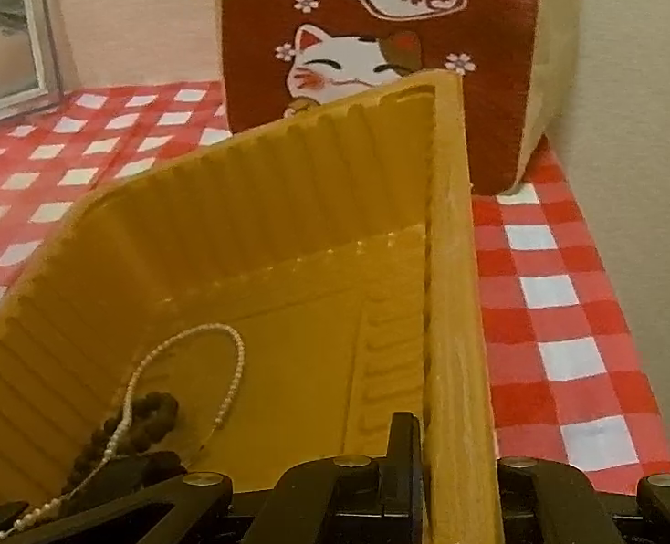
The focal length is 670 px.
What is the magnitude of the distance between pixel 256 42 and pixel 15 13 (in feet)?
0.979

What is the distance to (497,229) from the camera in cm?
39.5

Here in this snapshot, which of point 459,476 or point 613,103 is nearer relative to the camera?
point 459,476

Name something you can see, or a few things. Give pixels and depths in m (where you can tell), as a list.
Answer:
- red lucky-cat cushion box (385, 1): 0.406 m
- dark bead string (140, 420)
- white pearl necklace (222, 366)
- yellow ribbed tray (284, 230): 0.333 m

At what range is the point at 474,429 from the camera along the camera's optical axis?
0.109 meters

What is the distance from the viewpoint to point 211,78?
2.178 ft

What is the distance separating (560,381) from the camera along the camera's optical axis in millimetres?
284

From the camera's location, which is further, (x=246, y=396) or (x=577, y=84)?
(x=577, y=84)

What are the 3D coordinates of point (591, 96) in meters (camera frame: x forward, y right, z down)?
(0.634, 0.255, -0.178)

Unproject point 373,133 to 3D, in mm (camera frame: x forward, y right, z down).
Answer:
(304, 17, -62)

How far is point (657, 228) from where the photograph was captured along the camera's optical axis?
2.311ft

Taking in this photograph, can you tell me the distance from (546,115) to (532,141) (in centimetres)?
2.3

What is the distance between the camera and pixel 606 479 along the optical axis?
0.776 ft

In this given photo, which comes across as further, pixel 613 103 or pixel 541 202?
pixel 613 103

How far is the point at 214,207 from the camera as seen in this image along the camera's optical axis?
0.336 meters

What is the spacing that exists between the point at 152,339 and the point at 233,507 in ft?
0.842

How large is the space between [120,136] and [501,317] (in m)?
0.383

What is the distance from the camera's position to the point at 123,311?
33.5 centimetres
